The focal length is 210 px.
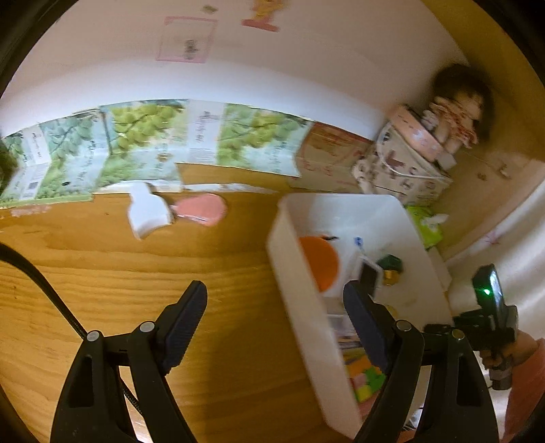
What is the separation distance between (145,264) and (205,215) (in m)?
0.102

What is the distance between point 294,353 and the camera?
0.723 feet

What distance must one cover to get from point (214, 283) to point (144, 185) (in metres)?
0.169

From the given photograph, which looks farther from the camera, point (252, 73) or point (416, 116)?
point (416, 116)

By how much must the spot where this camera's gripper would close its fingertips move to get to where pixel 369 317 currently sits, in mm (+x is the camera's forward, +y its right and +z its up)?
(-51, 43, -4)

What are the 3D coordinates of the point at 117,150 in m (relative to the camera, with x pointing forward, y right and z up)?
(0.278, -0.277, 0.138)

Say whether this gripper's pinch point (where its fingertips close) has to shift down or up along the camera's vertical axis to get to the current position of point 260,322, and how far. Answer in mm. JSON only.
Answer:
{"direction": "down", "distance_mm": 77}

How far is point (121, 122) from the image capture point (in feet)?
0.780

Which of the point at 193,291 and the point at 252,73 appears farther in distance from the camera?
the point at 252,73

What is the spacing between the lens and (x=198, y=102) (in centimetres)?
26.1

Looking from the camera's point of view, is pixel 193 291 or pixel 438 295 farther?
pixel 438 295

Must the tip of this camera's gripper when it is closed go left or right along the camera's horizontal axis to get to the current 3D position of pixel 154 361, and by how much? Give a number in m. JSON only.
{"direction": "left", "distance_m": 0.041}

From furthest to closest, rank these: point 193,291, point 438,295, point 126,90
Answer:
point 438,295 → point 126,90 → point 193,291

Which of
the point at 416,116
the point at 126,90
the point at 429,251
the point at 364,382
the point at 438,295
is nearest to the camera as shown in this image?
the point at 364,382

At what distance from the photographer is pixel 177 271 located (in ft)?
0.751

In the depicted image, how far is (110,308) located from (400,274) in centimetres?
43.4

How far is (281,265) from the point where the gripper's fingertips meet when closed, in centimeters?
11.3

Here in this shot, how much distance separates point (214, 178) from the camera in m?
0.321

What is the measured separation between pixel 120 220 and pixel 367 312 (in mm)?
297

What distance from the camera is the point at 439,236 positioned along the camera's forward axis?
0.378 metres

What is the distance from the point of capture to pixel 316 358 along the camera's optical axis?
18.8cm

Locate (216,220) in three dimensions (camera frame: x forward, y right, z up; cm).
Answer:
(26.9, -7.5, 1.0)

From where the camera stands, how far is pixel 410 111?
301 millimetres

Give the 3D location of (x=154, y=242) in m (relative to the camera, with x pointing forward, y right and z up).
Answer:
(0.235, -0.150, -0.018)

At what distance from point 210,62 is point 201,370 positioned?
38.1cm

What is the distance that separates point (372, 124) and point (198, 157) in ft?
1.137

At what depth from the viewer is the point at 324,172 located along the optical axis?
42.3 cm
